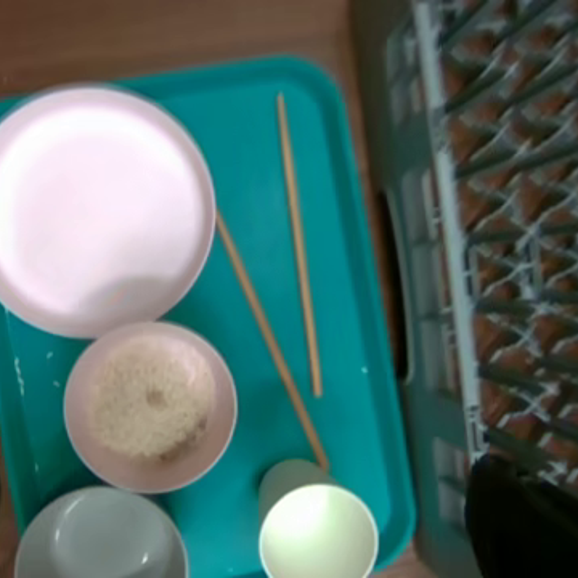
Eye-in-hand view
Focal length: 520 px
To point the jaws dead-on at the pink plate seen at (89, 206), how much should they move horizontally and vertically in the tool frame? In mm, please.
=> left: 112 millimetres; down: 46 millimetres
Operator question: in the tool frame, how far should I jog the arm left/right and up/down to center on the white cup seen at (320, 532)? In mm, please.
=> right: 61 millimetres; down: 240 millimetres
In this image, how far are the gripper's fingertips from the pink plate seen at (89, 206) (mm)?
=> 342 millimetres
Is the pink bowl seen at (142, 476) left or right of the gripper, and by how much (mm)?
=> left: 67 millimetres
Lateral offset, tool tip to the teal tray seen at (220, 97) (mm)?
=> left: 11 millimetres
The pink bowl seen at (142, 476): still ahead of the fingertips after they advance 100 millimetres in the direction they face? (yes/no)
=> yes
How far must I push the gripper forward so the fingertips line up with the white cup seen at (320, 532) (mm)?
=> 182 millimetres
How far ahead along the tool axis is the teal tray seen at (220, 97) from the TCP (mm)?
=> 368 millimetres
